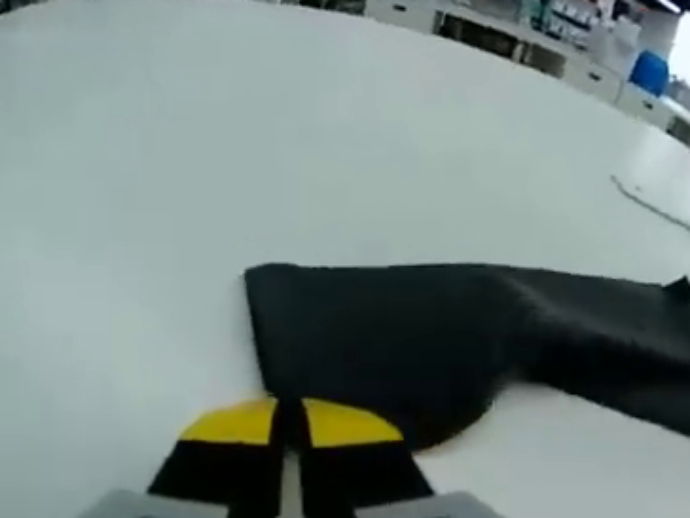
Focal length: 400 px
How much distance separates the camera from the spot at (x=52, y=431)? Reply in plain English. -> The photo places the spot at (x=52, y=431) at a depth of 10.5 centimeters.
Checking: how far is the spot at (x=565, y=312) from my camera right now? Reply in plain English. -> Seen from the camera, the spot at (x=565, y=312) lies at a depth of 18.1 centimeters.
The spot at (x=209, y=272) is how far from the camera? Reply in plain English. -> The distance between the lens and the spot at (x=209, y=272) is 17.9 centimeters.
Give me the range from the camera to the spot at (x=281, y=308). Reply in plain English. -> The spot at (x=281, y=308) sits 16.4 centimeters from the camera.
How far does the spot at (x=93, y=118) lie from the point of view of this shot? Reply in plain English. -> The z-distance from the camera to the spot at (x=93, y=118) is 27.9 centimeters.
